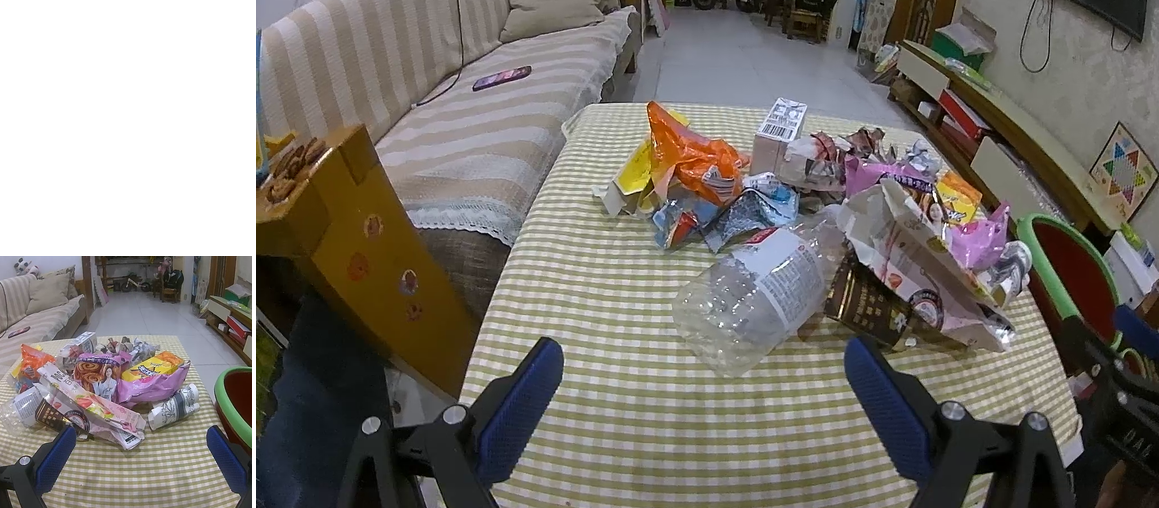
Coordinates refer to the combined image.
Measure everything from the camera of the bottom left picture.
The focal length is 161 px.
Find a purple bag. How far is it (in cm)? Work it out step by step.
Position in the image: (141, 387)
Opposite edges: (152, 376), (158, 400)
Size in the image = √((158 − 152)² + (400 − 376)²) = 25 px
Actual size ≈ 4.0 cm
Depth = focal length × actual size ÷ size in the image = 161 × 4.0 ÷ 25 = 25.8 cm
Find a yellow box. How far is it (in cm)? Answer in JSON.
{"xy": [154, 367], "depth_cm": 32.0}
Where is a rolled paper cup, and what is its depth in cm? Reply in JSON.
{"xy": [174, 408], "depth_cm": 22.3}
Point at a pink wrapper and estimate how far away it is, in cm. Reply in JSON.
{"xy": [99, 408], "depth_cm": 18.6}
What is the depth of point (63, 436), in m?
0.09
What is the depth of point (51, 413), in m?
0.20
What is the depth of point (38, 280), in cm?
120.4
